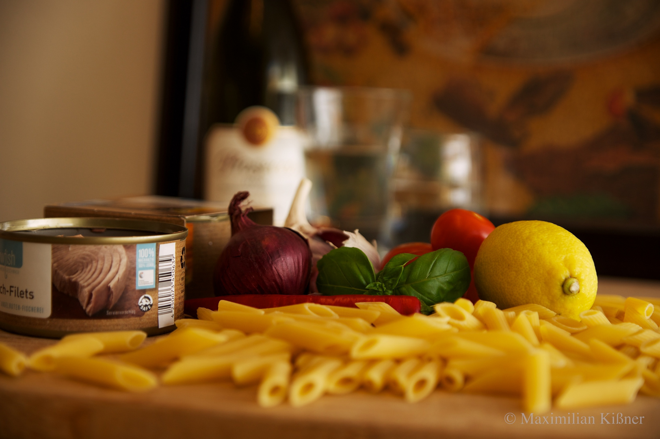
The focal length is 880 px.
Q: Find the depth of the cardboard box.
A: ~47.7 centimeters
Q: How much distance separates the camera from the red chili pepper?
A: ~43.4 centimeters
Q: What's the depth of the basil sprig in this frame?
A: ~44.4 centimeters
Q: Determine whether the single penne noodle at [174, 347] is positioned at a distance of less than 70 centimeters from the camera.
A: Yes
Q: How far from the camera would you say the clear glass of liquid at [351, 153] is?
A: ~71.7 centimeters
